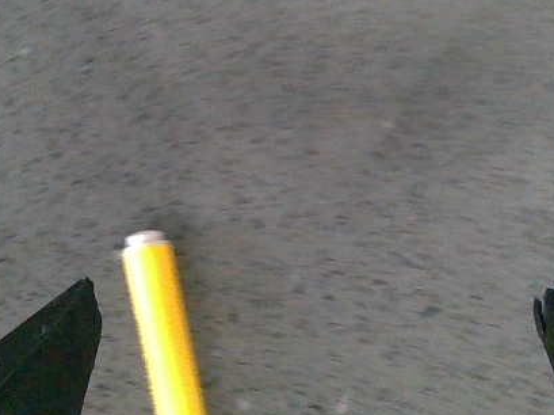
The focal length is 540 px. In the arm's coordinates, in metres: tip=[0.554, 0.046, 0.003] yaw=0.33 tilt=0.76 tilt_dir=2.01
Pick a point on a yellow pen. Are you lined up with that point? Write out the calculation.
Yellow pen: pixel (149, 255)
Going straight down, the gripper lands at: (312, 302)
Offset right in the image ≈ -0.056 m
Offset up in the image ≈ 0.015 m
Image right, in the arm's axes = (cos(yaw), sin(yaw)) = (cos(0.33), sin(0.33)) = (0.946, 0.324)
Image up, in the arm's axes = (-sin(yaw), cos(yaw)) = (-0.324, 0.946)
Move = offset right · image right + offset up · image up = -0.056 · (0.946, 0.324) + 0.015 · (-0.324, 0.946) = (-0.058, -0.004) m
Goal = tip + move = (0.554, 0.046) + (-0.058, -0.004) = (0.496, 0.042) m
Length of the move = √((-0.058)² + (-0.004)²) = 0.058 m
Lined up (within 0.02 m)? 0.058 ≥ 0.02, so no
